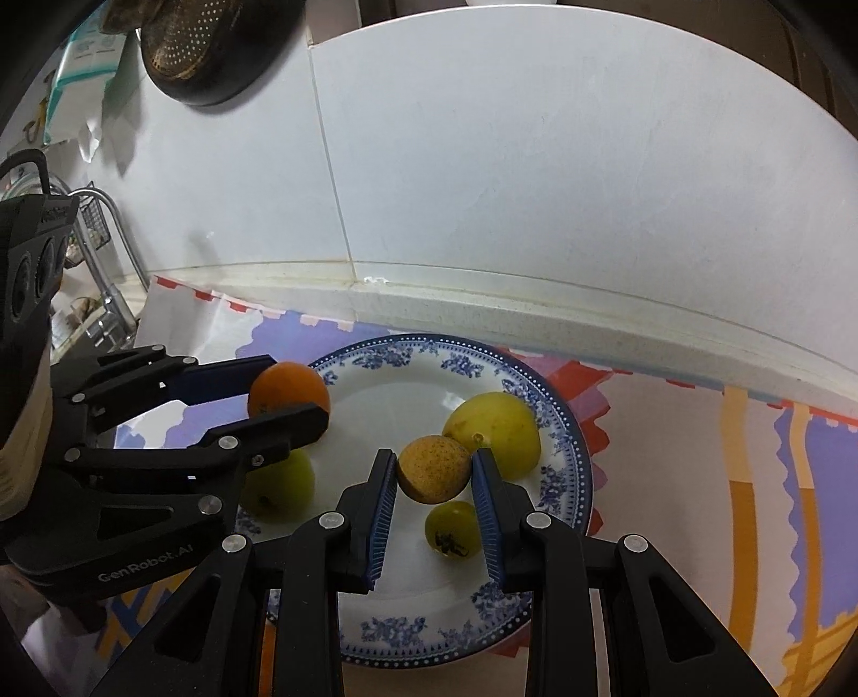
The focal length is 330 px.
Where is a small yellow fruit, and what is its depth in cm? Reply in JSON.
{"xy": [433, 470], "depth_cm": 10.9}
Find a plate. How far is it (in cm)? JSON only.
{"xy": [433, 608], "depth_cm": 12.1}
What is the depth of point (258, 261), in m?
0.298
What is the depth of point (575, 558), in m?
0.060
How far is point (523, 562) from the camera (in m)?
0.066
